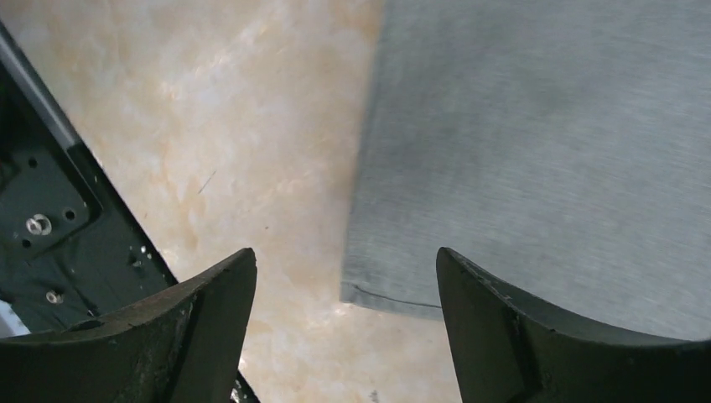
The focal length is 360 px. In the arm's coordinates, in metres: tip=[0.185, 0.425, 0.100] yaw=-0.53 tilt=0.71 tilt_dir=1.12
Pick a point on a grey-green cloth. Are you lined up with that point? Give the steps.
Grey-green cloth: pixel (534, 161)
Going straight down, the gripper lands at: (356, 214)
Gap right in the picture ≈ 0.108 m
Gap up in the picture ≈ 0.037 m
Picture right, in the arm's axes = (cos(yaw), sin(yaw)) = (cos(-0.53), sin(-0.53)) = (0.863, -0.506)
Picture up, in the arm's axes = (-sin(yaw), cos(yaw)) = (0.506, 0.863)
Move = gap right × picture right + gap up × picture up = 0.108 × (0.863, -0.506) + 0.037 × (0.506, 0.863) = (0.112, -0.023) m
Target = tip + move = (0.185, 0.425) + (0.112, -0.023) = (0.297, 0.402) m
Distance to move = √(0.112² + (-0.023)²) = 0.114 m
Lined up (within 0.02 m)? 0.114 ≥ 0.02, so no
